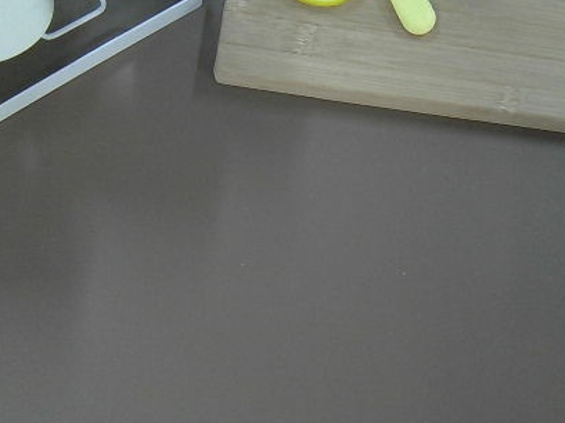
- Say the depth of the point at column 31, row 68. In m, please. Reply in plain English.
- Around 0.418 m.
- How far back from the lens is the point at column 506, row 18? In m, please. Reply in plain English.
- Somewhere near 0.422 m.
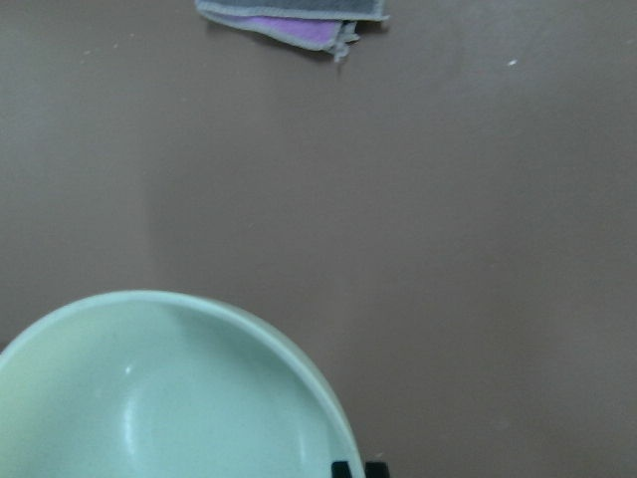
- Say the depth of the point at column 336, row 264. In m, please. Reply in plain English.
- Around 0.303 m.
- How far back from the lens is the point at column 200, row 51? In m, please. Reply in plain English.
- Somewhere near 0.339 m.
